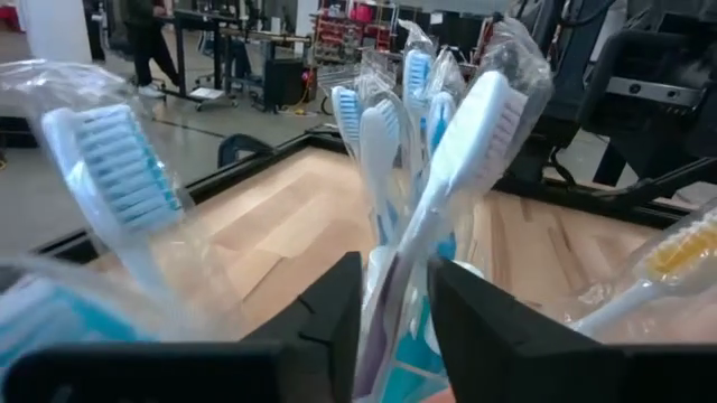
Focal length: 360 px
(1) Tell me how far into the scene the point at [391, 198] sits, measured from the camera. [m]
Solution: That's 0.146 m.
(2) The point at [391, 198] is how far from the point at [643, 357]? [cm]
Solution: 11.3 cm or so.
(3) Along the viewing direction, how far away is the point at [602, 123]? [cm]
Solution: That's 23.4 cm.
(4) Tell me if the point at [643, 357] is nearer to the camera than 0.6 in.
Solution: no
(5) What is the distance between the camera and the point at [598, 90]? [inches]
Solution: Approximately 8.9 in.
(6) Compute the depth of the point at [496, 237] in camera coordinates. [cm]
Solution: 43.9 cm or so.
